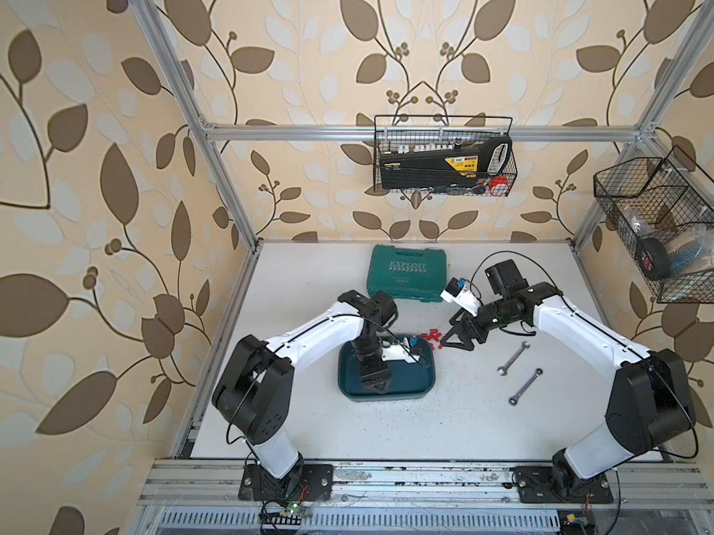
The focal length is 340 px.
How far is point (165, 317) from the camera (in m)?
0.809
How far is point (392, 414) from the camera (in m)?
0.860
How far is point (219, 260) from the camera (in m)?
1.070
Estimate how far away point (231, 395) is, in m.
0.480
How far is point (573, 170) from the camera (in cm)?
104.0
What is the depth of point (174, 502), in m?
0.733
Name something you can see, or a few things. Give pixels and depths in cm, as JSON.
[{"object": "red white tape roll", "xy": [499, 184], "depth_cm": 87.5}]
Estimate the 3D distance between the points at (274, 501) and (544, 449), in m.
0.614
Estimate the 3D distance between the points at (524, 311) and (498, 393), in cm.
34.9
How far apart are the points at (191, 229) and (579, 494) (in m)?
1.103
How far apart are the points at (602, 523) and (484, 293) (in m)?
0.529
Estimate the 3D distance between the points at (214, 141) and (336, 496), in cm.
96.4
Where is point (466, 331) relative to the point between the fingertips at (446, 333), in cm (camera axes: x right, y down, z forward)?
3.0, -1.8, -8.9
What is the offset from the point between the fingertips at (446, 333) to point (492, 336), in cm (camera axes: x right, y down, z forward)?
9.2, -0.5, -7.3
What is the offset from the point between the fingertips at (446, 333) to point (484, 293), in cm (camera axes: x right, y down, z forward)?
7.1, -10.0, -8.2
